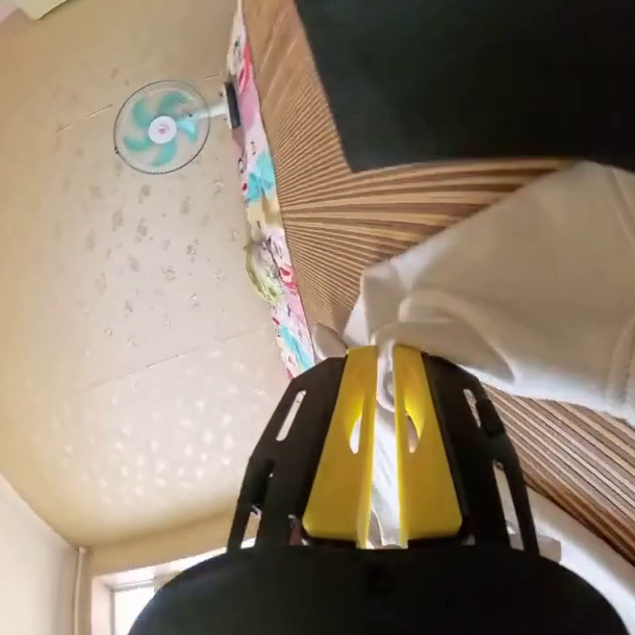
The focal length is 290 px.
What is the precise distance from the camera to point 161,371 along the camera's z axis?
6.446 feet

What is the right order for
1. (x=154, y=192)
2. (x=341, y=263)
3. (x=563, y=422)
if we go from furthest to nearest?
(x=154, y=192) > (x=341, y=263) > (x=563, y=422)

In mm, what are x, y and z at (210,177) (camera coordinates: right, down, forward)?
(-679, -858, 1676)

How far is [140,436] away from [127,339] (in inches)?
32.35

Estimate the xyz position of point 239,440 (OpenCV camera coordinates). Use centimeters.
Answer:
(-70.9, 103.6, 236.9)

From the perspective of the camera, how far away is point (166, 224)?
1.689 m

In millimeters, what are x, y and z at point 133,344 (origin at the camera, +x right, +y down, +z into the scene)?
(-1285, 143, 1846)

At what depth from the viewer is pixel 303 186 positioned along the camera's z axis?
63.5 cm

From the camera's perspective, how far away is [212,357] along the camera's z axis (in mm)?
2065

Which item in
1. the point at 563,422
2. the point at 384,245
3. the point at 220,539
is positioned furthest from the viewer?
the point at 220,539

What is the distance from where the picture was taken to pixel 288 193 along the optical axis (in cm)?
76.8

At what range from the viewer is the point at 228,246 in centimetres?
185.4

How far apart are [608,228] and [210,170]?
1958 millimetres

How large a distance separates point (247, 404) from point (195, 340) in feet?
2.206

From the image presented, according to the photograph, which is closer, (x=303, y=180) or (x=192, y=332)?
(x=303, y=180)

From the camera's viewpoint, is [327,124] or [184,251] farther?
[184,251]

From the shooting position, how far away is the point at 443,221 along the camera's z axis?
252 mm

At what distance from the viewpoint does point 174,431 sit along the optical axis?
84.01 inches

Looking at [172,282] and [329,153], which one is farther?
[172,282]

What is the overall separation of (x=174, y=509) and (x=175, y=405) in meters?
1.261

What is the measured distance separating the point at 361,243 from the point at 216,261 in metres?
1.616

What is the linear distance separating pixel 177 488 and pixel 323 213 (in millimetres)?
2795

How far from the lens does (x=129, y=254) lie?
167.0cm
